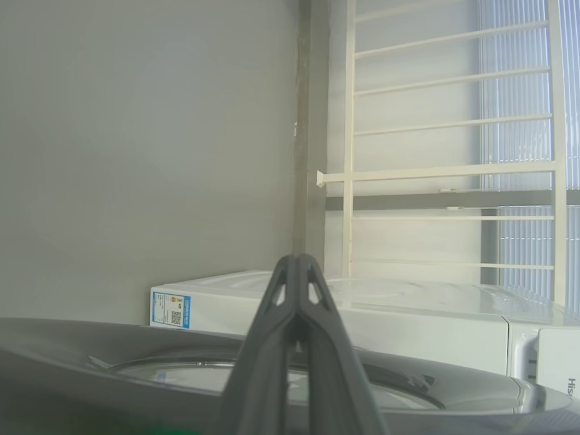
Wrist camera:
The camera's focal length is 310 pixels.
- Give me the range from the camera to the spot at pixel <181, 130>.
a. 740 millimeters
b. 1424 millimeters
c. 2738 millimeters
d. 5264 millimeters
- a
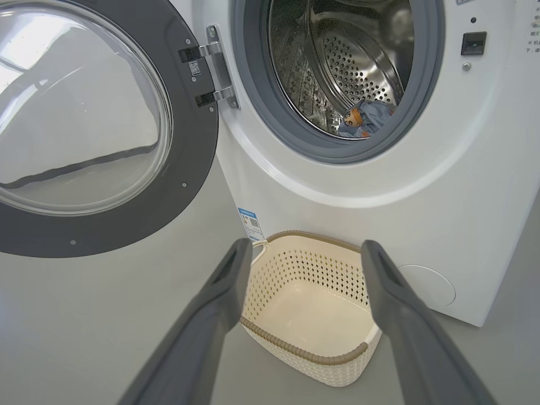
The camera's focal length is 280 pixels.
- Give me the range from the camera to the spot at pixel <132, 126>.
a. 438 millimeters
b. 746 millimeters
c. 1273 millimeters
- a
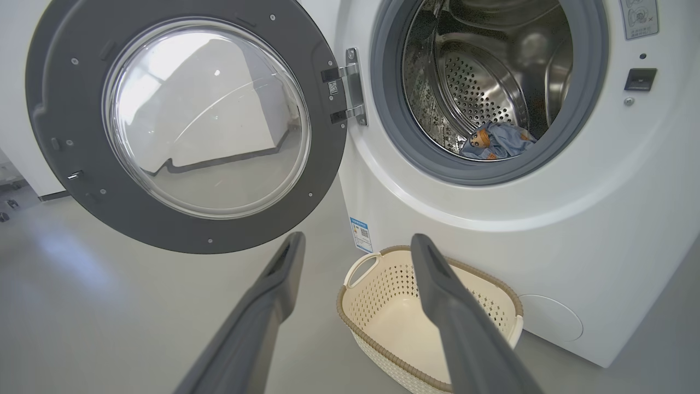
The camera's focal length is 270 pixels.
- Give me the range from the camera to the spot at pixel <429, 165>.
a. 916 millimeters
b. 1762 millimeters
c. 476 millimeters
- c
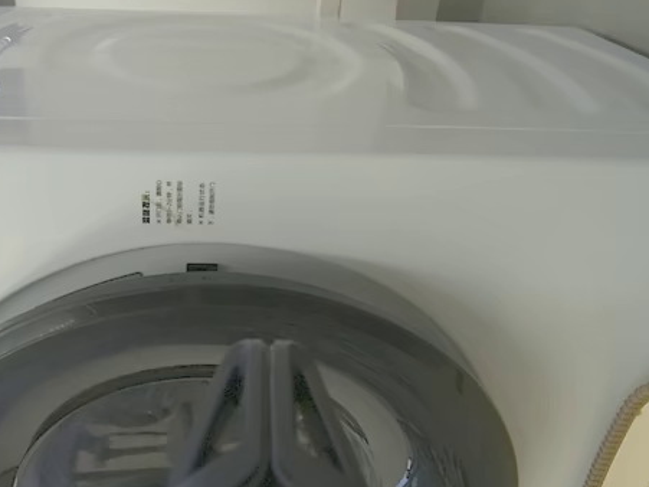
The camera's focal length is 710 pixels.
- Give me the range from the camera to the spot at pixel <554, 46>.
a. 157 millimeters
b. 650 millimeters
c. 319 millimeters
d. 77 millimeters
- b
